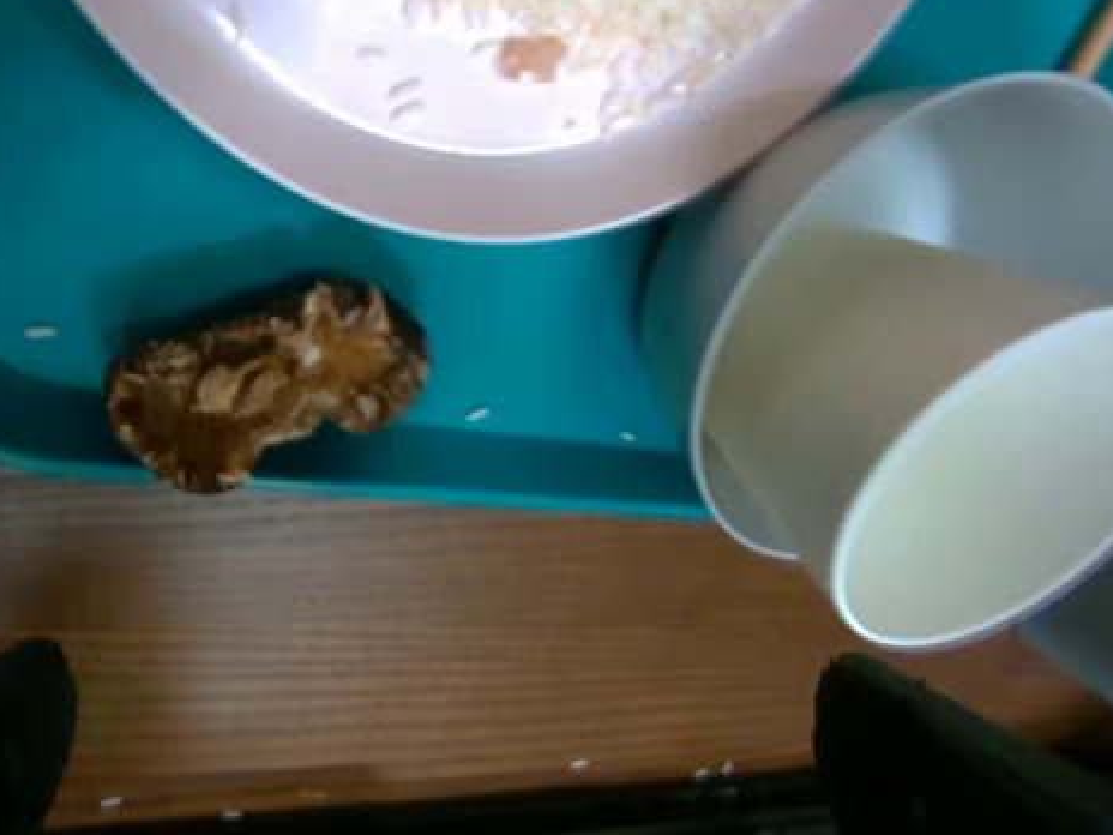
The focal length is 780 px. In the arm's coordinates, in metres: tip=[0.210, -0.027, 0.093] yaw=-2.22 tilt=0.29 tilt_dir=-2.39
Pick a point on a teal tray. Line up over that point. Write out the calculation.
Teal tray: pixel (5, 200)
Going straight down, the gripper lands at: (334, 380)
Error right in the picture ~ -0.058 m
Error up in the picture ~ 0.038 m
Picture right, in the arm's axes = (cos(yaw), sin(yaw)) = (cos(-2.22), sin(-2.22)) = (-0.605, -0.797)
Picture up, in the arm's axes = (-sin(yaw), cos(yaw)) = (0.797, -0.605)
Move = error right * picture right + error up * picture up = -0.058 * (-0.605, -0.797) + 0.038 * (0.797, -0.605) = (0.065, 0.023) m
New position = tip + move = (0.210, -0.027) + (0.065, 0.023) = (0.275, -0.004) m
Distance to move = sqrt(0.065**2 + 0.023**2) = 0.069 m
Lined up before moving (within 0.02 m)? 0.069 >= 0.02, so no
